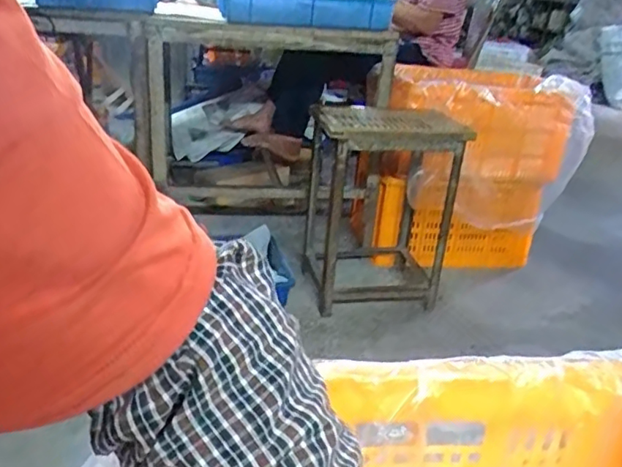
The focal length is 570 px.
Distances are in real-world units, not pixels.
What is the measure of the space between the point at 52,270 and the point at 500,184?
159.0 centimetres

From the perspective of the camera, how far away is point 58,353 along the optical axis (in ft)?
0.671

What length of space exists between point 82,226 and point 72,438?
881 mm

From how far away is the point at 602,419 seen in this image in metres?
0.384

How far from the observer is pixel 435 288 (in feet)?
4.745

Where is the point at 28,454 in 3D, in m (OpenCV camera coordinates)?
(-0.462, 0.360, 0.934)

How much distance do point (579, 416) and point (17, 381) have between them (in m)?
0.350

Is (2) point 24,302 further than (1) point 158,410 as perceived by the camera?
No

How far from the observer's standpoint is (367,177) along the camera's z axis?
1634 millimetres

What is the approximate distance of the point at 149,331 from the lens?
224mm

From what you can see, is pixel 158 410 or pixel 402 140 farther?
pixel 402 140

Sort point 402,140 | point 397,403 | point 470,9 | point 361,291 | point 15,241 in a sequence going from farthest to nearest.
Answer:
point 470,9 > point 361,291 > point 402,140 > point 397,403 > point 15,241

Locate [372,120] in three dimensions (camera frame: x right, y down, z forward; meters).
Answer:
(0.144, -0.263, 1.333)

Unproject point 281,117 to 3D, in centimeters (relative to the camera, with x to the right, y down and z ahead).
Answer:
(-11.0, -42.9, 211.7)

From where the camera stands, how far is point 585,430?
1.290 feet

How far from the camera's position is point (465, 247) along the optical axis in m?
1.707

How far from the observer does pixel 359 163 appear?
1.694 metres

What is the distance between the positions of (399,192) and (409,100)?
0.258 metres

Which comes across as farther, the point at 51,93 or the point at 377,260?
the point at 377,260

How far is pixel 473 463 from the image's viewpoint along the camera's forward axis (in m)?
0.400

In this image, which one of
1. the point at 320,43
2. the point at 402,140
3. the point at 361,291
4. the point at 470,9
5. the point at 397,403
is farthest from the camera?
the point at 470,9

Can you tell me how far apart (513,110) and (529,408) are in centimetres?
136.2

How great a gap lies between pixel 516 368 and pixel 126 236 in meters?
0.279
